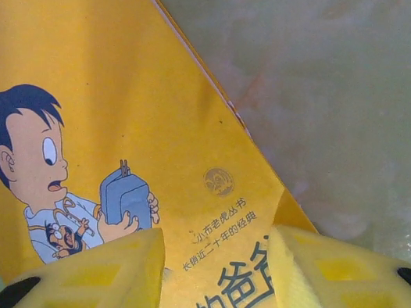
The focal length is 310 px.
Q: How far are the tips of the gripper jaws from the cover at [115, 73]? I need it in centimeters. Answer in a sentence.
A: The separation between the fingertips and the cover at [115, 73] measures 6.7 cm.
